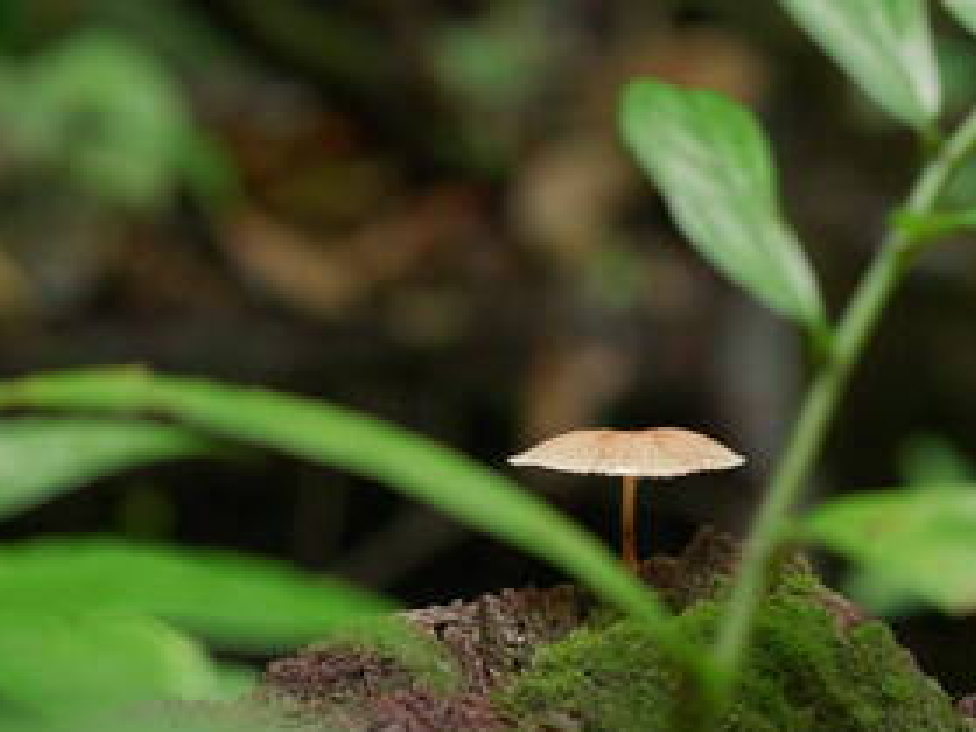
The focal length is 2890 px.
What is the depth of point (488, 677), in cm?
40.0
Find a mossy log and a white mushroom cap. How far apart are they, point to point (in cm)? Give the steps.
Mossy log: at (617, 726), depth ≈ 38.9 cm
White mushroom cap: at (631, 453), depth ≈ 40.2 cm
Offset in the image plane ≈ 3.7 cm
Depth offset = 40.2 - 38.9 = 1.3 cm
Total distance = √(offset in the image plane² + depth offset²) = √(3.7² + 1.3²) = 3.9 cm
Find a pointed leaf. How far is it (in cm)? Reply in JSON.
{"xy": [316, 446], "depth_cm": 30.2}
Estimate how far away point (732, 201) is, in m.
0.382
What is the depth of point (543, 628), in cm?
41.1
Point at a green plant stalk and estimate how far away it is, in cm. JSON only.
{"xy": [806, 460], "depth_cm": 34.8}
